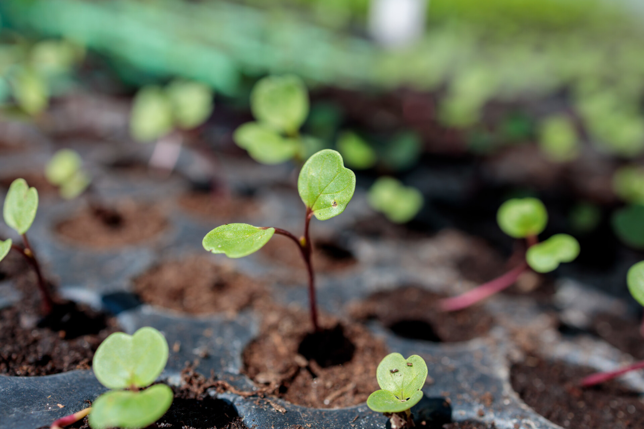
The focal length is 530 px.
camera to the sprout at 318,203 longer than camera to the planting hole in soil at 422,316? nope
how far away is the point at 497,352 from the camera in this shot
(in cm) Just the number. 15.8
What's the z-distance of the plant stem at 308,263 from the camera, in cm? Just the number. 12.6
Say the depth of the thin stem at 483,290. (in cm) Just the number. 17.5
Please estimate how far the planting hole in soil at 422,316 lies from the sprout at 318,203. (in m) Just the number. 0.075
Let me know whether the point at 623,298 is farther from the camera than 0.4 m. nope
